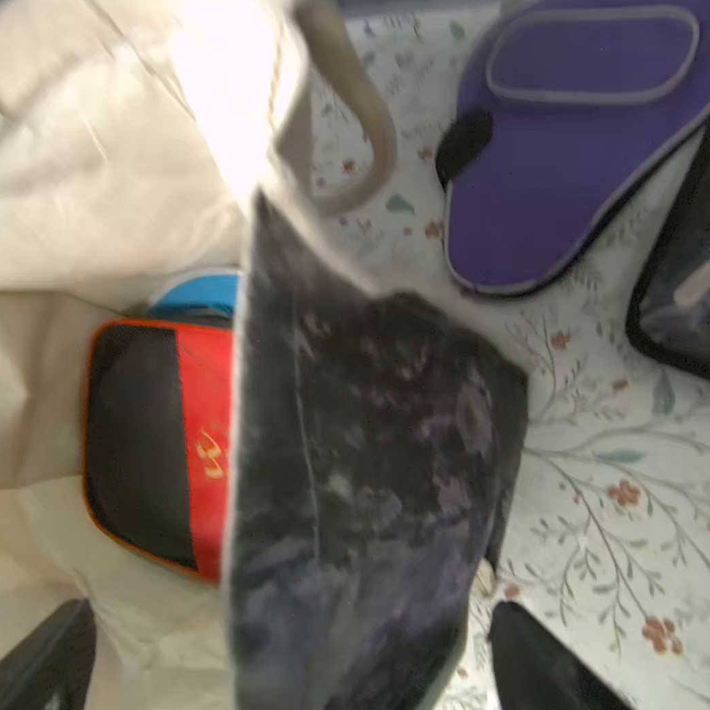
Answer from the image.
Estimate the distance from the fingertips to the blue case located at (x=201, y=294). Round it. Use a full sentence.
From the fingertips, the distance to the blue case located at (x=201, y=294) comes to 25 centimetres.
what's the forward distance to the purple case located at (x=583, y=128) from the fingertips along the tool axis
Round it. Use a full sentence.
Depth-wise, along the approach, the purple case located at (x=583, y=128) lies in front of the fingers by 34 centimetres.
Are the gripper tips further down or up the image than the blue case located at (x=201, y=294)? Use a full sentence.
In the image, the gripper tips appear further down.
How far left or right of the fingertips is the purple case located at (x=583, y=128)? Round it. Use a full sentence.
In the left-right direction, the purple case located at (x=583, y=128) is displaced from the claw by 22 centimetres right.
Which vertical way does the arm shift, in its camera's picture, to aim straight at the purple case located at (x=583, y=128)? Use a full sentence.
To line up on the purple case located at (x=583, y=128), the camera view shows the gripper should go up.
